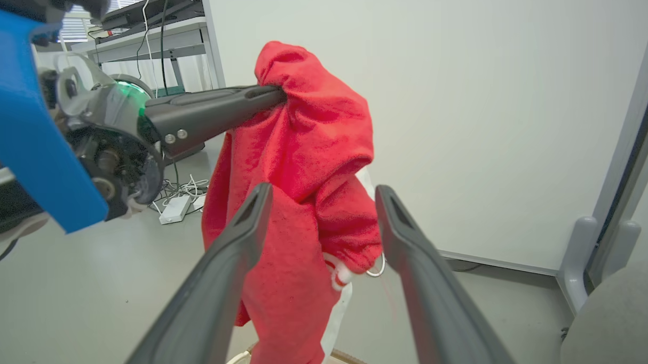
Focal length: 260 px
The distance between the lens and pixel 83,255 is 1.014 m.
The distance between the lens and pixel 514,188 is 0.599 m.
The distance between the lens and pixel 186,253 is 0.962 m.
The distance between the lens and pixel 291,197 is 0.129 m.
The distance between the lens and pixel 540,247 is 0.628 m.
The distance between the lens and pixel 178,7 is 0.881 m.
